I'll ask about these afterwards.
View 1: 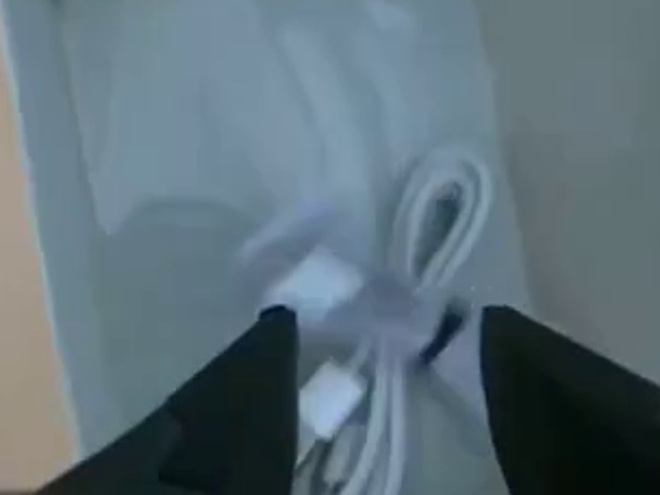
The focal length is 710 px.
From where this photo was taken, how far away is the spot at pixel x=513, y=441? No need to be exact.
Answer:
4 in
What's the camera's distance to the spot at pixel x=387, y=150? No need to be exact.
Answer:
8 in
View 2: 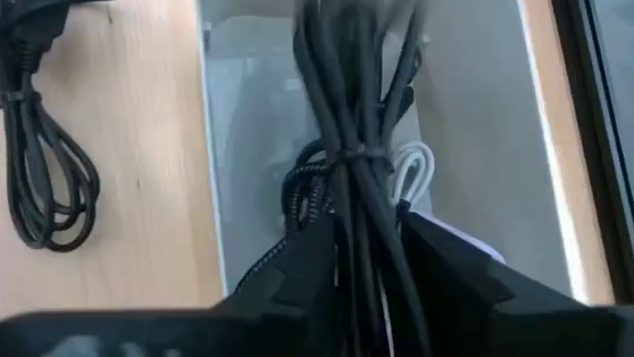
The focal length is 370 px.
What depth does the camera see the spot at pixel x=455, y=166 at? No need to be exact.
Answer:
8 in
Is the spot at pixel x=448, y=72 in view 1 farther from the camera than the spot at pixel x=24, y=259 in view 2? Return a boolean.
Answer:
true
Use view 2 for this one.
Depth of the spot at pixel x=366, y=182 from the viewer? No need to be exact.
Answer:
4 in
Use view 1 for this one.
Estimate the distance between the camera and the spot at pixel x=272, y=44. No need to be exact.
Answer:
8 in
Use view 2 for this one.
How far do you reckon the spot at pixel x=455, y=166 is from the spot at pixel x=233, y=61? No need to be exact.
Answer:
5 in
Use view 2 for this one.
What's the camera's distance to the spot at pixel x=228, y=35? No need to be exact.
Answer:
8 in
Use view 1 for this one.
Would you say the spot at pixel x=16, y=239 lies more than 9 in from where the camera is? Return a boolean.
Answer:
false
